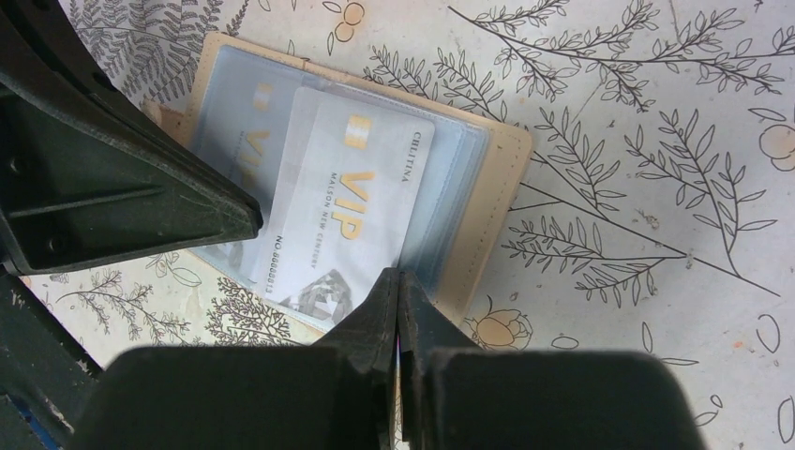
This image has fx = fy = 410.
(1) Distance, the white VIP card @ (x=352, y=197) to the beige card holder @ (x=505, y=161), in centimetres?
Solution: 5.7 cm
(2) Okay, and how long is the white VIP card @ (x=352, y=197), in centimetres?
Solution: 8.6 cm
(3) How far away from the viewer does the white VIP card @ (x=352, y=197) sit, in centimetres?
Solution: 15.4 cm
